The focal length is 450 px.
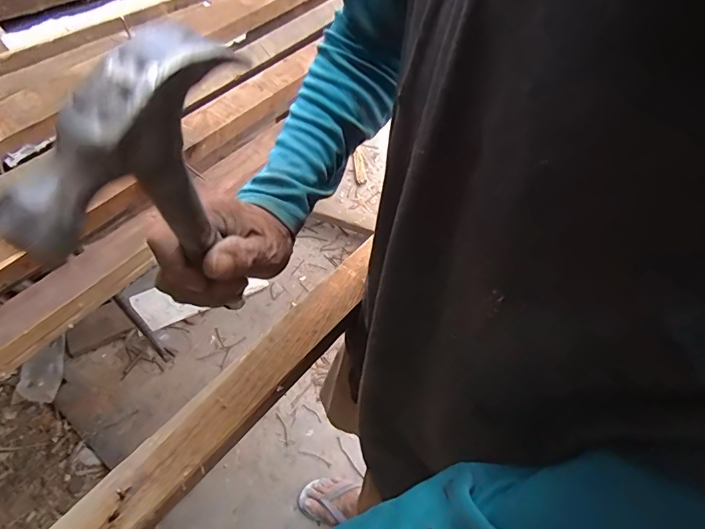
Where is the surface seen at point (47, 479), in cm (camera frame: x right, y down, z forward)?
(-78.9, 55.4, 111.5)

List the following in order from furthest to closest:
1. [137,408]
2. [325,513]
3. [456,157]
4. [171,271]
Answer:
[137,408] → [325,513] → [171,271] → [456,157]

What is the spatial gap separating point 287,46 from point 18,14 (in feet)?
2.023

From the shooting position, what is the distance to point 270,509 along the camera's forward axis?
1.092 m

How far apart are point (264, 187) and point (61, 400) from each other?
4.022 ft

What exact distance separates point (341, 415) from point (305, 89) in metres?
0.596

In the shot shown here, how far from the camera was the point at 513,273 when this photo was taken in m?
0.195

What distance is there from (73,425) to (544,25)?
1437 mm

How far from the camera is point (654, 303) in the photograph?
147 mm

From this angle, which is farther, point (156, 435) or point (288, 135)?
point (156, 435)

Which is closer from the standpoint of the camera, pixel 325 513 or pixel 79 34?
pixel 79 34

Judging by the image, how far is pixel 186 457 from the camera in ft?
1.406

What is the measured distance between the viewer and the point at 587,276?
166 millimetres

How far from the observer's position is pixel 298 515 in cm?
106.7

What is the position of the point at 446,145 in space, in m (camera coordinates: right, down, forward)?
(0.043, -0.056, 0.211)

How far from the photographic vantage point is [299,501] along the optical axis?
1.097 m

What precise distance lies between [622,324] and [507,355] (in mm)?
68

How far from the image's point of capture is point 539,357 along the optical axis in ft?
0.662

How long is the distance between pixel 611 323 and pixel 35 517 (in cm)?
135.0

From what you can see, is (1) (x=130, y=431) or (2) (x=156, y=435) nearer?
(2) (x=156, y=435)

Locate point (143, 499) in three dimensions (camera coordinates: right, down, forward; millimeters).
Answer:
(-191, 215, 400)

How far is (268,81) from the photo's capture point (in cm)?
79.3

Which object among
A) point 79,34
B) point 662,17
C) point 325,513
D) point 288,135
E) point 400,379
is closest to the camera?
point 662,17
